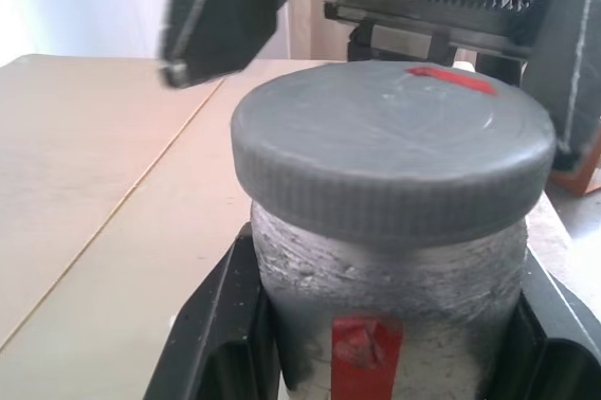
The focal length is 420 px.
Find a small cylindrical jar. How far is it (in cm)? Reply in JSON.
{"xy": [416, 286], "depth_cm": 5.5}
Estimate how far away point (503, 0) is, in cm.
11.0
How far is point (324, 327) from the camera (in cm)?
6.1
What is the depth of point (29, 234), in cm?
34.5
